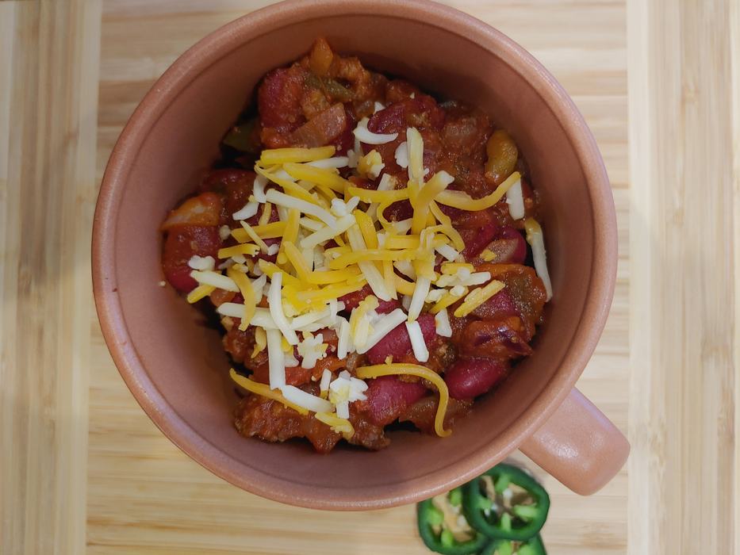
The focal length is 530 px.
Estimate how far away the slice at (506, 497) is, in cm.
18.4
